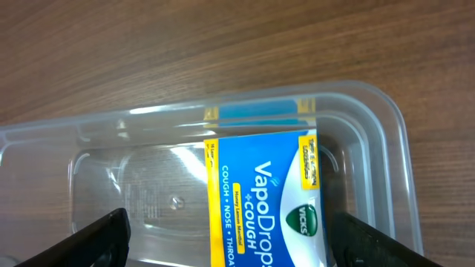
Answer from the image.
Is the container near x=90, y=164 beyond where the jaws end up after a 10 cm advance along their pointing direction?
yep

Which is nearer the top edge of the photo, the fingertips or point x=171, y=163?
point x=171, y=163

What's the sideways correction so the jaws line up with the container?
left by 16.4 cm

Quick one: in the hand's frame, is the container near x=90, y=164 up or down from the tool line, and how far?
down by 7.3 cm

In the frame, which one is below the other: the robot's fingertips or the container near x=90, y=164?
the robot's fingertips

